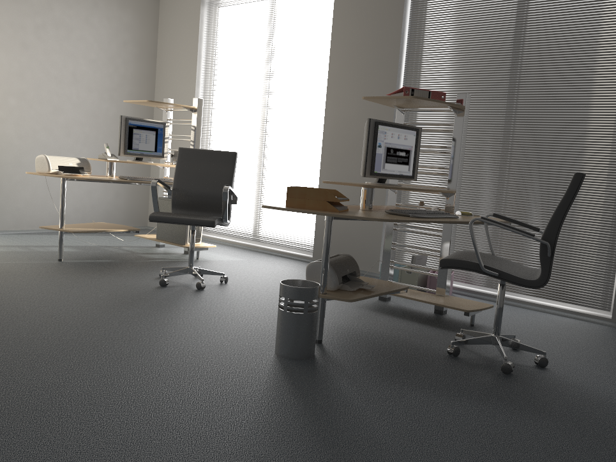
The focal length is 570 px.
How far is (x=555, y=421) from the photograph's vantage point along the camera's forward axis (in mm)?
2337

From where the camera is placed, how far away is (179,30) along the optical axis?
23.1 ft

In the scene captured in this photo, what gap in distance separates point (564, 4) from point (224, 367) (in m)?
3.74

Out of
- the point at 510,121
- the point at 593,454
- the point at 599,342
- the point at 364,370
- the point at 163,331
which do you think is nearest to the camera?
the point at 593,454

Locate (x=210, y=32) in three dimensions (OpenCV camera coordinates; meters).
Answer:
(-1.17, -2.37, 6.78)

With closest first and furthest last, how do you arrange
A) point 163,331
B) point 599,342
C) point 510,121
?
point 163,331 → point 599,342 → point 510,121

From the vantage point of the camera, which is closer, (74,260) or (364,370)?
(364,370)

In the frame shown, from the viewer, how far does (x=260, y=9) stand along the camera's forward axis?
6.43 meters

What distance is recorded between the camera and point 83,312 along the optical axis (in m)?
3.36

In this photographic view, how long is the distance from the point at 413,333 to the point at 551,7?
282 cm

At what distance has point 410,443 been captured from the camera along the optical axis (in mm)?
2045

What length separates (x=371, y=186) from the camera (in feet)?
11.3

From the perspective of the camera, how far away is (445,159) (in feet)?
16.3

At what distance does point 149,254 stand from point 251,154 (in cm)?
168

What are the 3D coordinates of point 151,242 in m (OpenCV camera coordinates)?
(-1.74, 0.13, 6.33)

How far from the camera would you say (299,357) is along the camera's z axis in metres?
2.85

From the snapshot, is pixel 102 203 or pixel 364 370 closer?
pixel 364 370

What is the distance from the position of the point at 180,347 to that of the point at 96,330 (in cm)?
52

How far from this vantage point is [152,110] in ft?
24.3

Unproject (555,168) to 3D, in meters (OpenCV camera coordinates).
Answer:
(1.94, -0.49, 4.40)

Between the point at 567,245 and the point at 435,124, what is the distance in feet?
4.72

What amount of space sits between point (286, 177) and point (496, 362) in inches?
146
